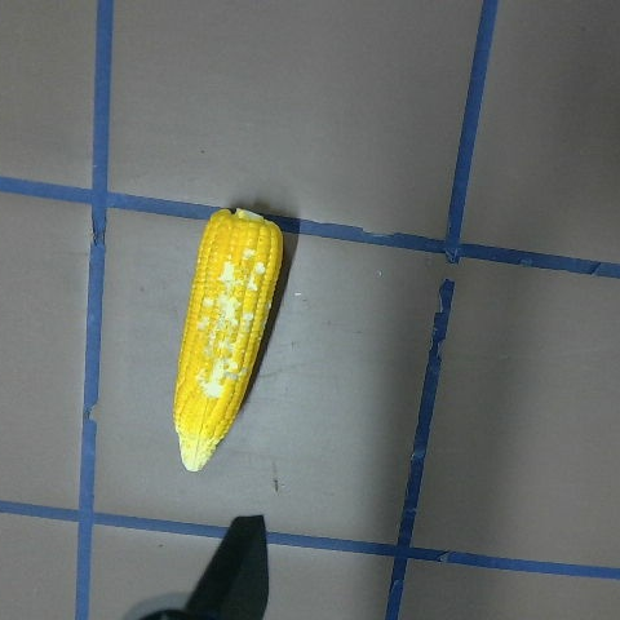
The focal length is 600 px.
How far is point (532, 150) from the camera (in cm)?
39.7
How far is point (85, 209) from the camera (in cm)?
39.7
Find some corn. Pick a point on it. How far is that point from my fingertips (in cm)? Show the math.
Where the fingertips would meet: at (443, 527), depth: about 16.0 cm
Corn: at (240, 251), depth: about 36.0 cm
Forward = object depth - fingertip depth = 36.0 - 16.0 = 20.0 cm
Right of the fingertips: about -10.6 cm
Down from the fingertips: about -9.4 cm
Distance = sqrt(forward^2 + right^2 + down^2) = sqrt(20.0^2 + (-10.6)^2 + (-9.4)^2) = 24.5 cm
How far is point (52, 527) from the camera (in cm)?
44.7
